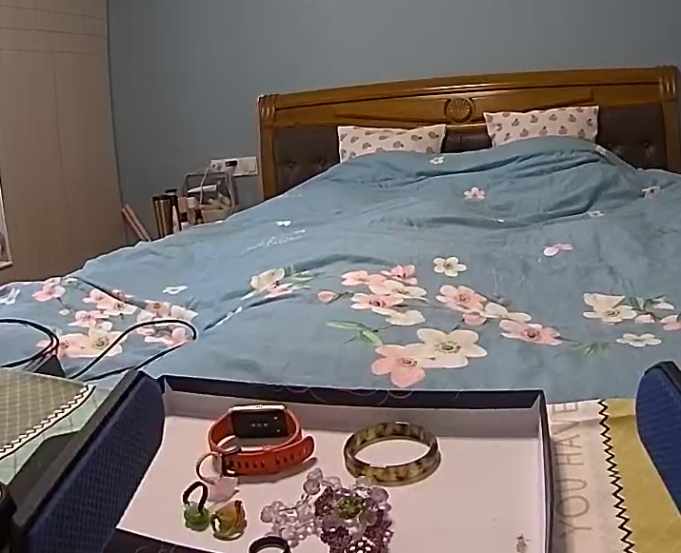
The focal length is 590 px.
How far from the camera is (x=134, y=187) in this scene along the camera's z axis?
3017mm

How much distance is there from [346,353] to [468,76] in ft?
6.22

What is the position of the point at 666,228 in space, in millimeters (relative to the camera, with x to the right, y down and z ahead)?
(750, -97, 1202)

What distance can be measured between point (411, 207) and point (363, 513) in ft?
4.16

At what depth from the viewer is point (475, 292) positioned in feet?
3.09

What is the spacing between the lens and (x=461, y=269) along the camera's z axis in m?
1.03

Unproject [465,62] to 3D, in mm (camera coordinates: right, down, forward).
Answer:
(515, -892, 2290)

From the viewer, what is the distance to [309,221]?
170.4 cm

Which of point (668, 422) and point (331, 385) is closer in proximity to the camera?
point (668, 422)

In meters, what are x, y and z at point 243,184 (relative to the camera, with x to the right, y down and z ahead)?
(-0.470, -0.436, 2.766)

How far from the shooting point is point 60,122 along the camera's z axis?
2587 mm

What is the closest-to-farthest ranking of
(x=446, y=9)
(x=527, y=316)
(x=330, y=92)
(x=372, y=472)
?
(x=372, y=472) → (x=527, y=316) → (x=446, y=9) → (x=330, y=92)

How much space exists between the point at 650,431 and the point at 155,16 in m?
3.13

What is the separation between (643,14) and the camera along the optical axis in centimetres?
198.1

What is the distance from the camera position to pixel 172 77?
9.096 ft

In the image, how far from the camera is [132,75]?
2.85 metres

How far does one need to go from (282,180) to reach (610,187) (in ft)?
4.67

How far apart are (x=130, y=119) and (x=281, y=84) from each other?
0.93 meters

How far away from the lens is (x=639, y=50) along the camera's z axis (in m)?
2.03

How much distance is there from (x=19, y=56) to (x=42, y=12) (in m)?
0.27

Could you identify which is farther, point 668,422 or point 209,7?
point 209,7

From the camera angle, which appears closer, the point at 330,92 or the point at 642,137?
the point at 642,137

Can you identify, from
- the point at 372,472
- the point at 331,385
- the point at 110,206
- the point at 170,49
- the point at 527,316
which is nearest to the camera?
the point at 372,472
